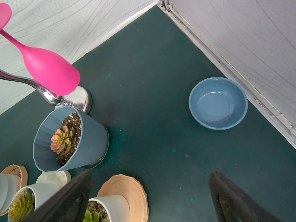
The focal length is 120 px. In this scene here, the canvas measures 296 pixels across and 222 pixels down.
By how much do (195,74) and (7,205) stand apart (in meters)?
0.635

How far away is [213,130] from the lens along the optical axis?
0.310m

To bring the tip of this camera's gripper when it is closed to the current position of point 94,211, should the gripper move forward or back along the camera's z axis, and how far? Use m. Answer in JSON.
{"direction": "forward", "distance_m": 0.156}

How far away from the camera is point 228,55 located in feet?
1.200

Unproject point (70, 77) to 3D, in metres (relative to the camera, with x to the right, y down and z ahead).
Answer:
(-0.197, -0.078, 0.308)

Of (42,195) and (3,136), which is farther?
(3,136)

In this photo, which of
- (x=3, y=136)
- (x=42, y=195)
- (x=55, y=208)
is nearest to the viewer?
(x=55, y=208)

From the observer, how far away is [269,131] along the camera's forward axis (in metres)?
0.281

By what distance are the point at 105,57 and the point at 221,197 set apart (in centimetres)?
52.9

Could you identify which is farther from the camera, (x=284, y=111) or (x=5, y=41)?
(x=5, y=41)

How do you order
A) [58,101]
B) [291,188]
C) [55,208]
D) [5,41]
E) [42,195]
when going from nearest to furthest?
[55,208] → [291,188] → [42,195] → [58,101] → [5,41]

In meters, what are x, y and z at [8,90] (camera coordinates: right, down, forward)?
(-0.618, -0.083, 0.531)

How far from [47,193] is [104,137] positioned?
0.188 meters

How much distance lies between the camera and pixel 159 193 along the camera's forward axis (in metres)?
0.299

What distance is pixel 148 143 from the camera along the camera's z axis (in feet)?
1.125

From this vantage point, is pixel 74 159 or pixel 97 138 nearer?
pixel 74 159

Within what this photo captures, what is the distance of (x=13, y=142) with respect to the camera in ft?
1.581

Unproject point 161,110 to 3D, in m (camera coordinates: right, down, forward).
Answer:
(0.037, -0.002, 0.363)

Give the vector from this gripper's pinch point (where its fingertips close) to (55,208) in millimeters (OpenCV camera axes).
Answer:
(-51, -2, -30)

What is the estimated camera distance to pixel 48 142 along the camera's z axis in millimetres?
309

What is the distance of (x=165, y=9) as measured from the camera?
49.3 cm

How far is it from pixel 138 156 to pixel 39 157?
0.749 ft

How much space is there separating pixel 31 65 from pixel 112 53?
0.295m

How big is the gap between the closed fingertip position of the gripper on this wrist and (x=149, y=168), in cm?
24.3

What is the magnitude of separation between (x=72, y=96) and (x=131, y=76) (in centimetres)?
22.7

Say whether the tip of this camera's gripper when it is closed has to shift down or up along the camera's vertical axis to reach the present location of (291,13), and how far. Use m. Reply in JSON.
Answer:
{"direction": "up", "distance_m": 0.195}

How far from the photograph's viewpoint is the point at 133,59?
45.1 cm
